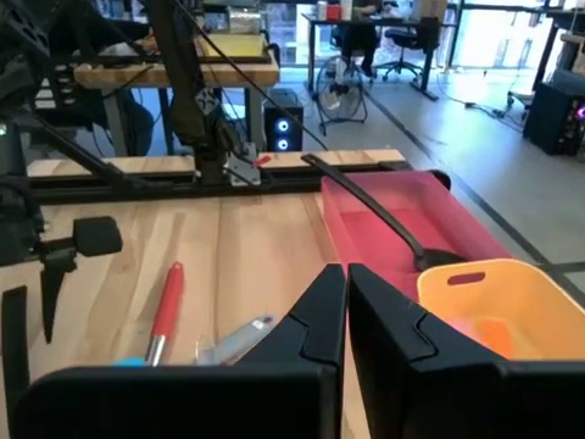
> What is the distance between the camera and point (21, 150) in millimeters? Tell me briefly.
Along the camera's viewing axis, point (21, 150) is 371 mm out.
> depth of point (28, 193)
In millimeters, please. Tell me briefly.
Along the camera's viewing axis, point (28, 193) is 352 mm out.
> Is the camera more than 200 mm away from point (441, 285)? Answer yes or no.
yes
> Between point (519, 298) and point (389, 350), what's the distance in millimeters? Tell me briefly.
The distance separating point (519, 298) and point (389, 350) is roughly 428 mm.
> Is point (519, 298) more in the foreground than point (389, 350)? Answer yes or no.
no
